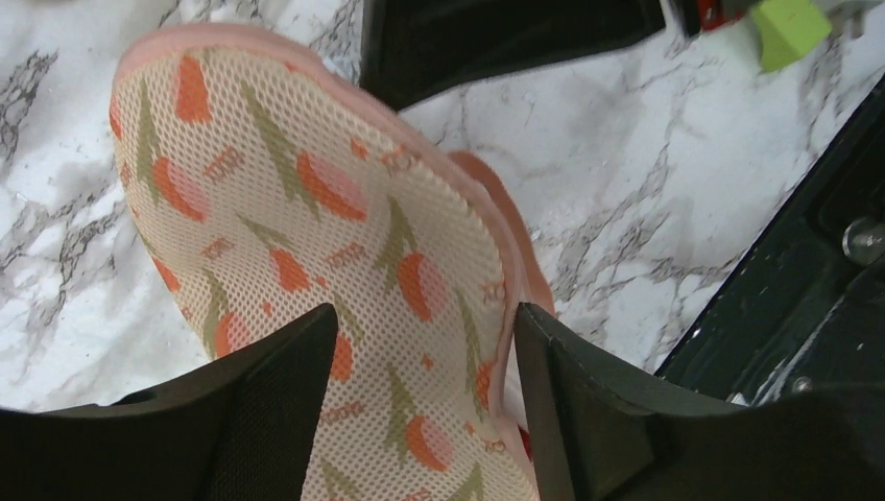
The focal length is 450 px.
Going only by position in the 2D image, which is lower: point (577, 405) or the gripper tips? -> point (577, 405)
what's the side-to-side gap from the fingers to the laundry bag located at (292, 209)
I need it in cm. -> left: 4.5
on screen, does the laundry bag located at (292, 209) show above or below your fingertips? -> above
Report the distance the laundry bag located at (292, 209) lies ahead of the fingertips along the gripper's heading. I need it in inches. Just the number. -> 1.2
